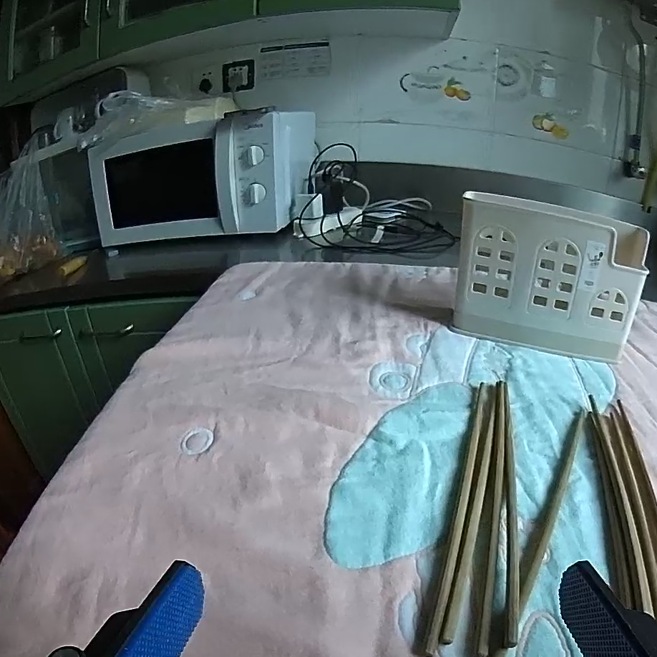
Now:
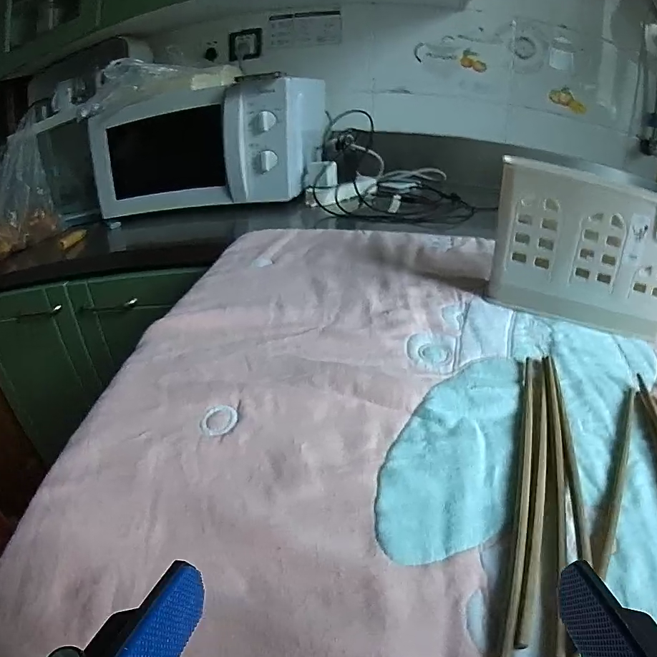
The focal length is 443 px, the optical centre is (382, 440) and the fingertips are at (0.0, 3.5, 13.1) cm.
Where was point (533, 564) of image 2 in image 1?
[463, 570]
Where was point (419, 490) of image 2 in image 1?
[366, 504]
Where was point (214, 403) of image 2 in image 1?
[193, 425]
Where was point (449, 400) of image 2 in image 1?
[402, 423]
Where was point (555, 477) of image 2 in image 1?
[493, 493]
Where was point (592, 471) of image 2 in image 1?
[532, 488]
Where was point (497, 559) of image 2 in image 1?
[431, 565]
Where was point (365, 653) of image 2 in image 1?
[305, 640]
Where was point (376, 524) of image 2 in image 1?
[325, 532]
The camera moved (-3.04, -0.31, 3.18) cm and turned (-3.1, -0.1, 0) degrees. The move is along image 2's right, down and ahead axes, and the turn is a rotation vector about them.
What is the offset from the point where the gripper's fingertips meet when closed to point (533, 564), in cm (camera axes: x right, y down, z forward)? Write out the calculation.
Match in image 1: (463, 570)
Lens distortion: too large to triangulate
Depth ≈ 20.7 cm
Right of the camera ≈ 7.6 cm
Down from the camera ≈ 6.2 cm
Offset = (right, down, depth) − fingertips = (7.6, 6.2, 20.7) − (0.0, 3.5, 13.1) = (7.6, 2.7, 7.6) cm
Between the fingers? no
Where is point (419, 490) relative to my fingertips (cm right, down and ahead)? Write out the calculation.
Match in image 1: (366, 504)
Lens distortion: small
Without the rotation = (366, 504) rotated by (3.1, 0.1, 0) degrees = (367, 480)
Disparity in x = 367 − 419 = -52 px
Pixels from centre = 367 − 382 = -15 px
Depth = (focal length × move right − pixels from centre × move ahead) ÷ disparity = (443 × (-3.04) − (-15) × 3.18) ÷ (-52) = (-1346.72 − (-47.7)) ÷ (-52) = -1299.02 ÷ (-52) = 25.0 cm
Right of the camera = (x − centre x) × depth ÷ focal length = (419 − 382) × 25.0 ÷ 443 = 2.1 cm
Down from the camera = (y − centre y) × depth ÷ focal length = (490 − 440) × 25.0 ÷ 443 = 2.8 cm
Offset = (right, down, depth) − fingertips = (2.1, 2.8, 25.0) − (0.0, 3.5, 13.1) = (2.1, -0.7, 11.9) cm
Between the fingers? no
